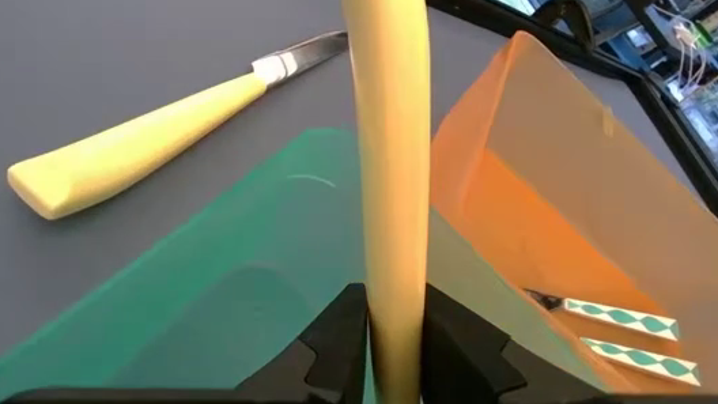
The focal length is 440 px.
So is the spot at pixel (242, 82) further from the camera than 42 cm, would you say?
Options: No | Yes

No

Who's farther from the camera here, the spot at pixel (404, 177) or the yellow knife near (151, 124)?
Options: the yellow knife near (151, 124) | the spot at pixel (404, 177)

the yellow knife near (151, 124)

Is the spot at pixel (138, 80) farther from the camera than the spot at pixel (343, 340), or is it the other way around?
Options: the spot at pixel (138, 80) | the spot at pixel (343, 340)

the spot at pixel (138, 80)

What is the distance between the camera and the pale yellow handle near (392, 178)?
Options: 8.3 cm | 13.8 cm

8.3 cm

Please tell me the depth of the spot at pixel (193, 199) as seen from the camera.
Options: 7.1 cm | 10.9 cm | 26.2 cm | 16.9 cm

16.9 cm

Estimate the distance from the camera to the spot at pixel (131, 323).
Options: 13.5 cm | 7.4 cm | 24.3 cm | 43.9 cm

13.5 cm

